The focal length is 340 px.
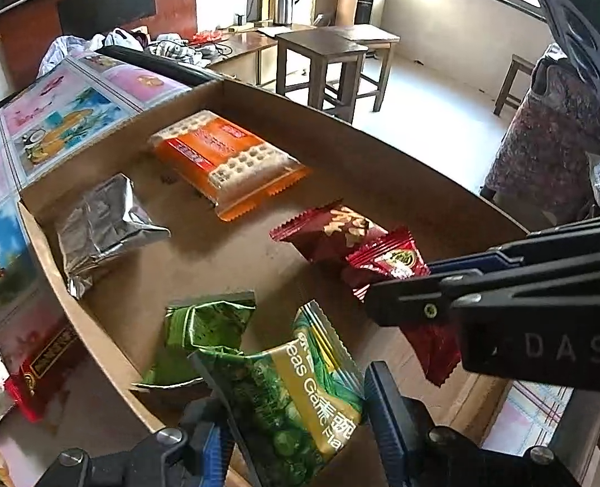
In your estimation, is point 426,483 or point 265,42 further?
point 265,42

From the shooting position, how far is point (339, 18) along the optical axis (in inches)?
92.67

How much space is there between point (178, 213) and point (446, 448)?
8.05 inches

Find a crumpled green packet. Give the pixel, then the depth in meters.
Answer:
(202,334), 0.141 meters

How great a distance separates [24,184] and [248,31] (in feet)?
6.650

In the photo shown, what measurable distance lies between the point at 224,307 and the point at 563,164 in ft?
4.949

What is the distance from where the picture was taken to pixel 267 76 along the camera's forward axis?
5.922 ft

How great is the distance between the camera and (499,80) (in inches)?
88.05

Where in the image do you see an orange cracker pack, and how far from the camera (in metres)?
(230, 156), 0.226 metres

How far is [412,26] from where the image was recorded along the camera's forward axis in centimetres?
243.6

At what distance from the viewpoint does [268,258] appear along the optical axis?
0.198 m

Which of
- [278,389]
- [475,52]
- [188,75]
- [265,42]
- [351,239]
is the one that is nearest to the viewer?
[278,389]

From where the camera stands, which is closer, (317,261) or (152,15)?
(317,261)

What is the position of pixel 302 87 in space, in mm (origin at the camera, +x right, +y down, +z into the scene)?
(9, -827, 1682)

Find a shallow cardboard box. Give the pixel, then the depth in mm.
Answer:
(46, 262), 157 mm

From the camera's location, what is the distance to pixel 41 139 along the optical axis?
302mm

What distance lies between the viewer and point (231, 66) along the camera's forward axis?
5.132 feet

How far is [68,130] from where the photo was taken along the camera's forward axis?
1.013ft

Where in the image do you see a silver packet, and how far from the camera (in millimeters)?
[101,228], 176 millimeters

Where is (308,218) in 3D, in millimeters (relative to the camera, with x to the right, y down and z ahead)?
(5, -14, 186)

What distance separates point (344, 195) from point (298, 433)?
0.591 ft
